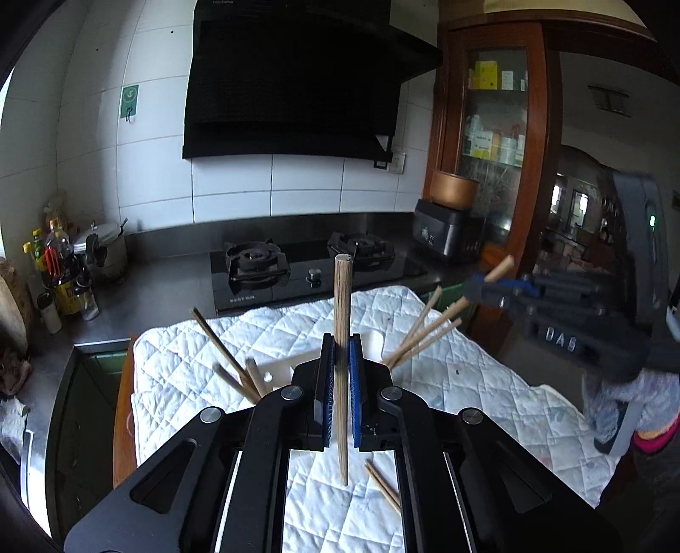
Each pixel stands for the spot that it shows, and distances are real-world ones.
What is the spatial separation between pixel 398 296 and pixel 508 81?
3.827 ft

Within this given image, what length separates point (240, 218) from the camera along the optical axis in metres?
0.981

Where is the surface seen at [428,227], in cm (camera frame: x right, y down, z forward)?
(36.4, -20.3, 106.4)

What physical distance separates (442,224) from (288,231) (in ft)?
2.116

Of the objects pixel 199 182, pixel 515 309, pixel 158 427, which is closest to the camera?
pixel 515 309

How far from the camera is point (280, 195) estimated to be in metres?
1.039

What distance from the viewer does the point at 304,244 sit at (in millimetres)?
1096

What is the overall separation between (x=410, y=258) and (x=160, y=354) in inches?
37.22

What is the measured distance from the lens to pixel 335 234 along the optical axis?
41.95 inches

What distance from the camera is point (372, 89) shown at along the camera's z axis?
2.948 feet

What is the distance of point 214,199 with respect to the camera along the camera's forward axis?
3.001 ft

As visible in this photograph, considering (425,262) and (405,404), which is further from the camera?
(425,262)

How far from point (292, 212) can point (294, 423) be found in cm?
109.7

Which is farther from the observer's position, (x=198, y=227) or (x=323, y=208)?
(x=323, y=208)

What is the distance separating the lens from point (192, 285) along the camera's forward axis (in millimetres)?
714

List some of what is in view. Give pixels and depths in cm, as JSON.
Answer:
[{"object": "upright chopstick", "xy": [342, 362], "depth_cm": 11.9}, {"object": "quilted cloth", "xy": [467, 374], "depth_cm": 46.4}]

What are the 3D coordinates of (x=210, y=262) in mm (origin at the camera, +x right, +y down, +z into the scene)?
(-477, -47, 858)

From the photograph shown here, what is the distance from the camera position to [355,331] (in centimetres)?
57.7
